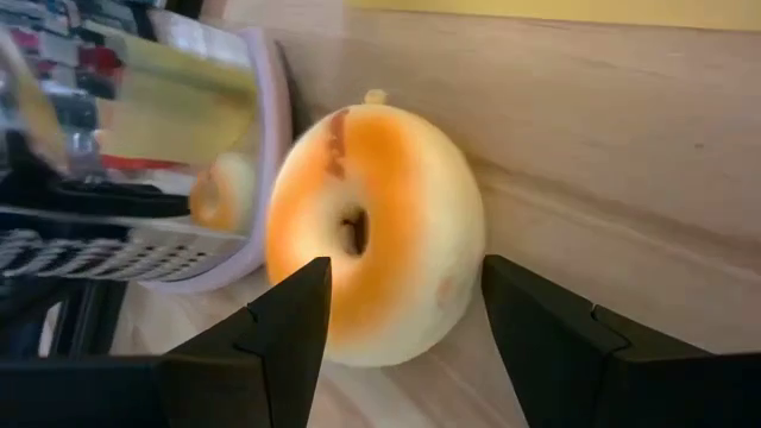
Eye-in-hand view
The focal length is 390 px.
Input: If this photo were rotated 90 degrees counterclockwise, would the doughnut at (222, 196) be below or above the donut at (376, 207)?
Output: Below
Input: Swinging the camera to the left, is the doughnut at (222, 196) lost from view earlier or later than the middle of the current shot?
Output: Later
Input: In a depth map from this camera where larger values mean farther, would the donut at (376, 207) have a smaller value than the doughnut at (222, 196)?
Output: Yes
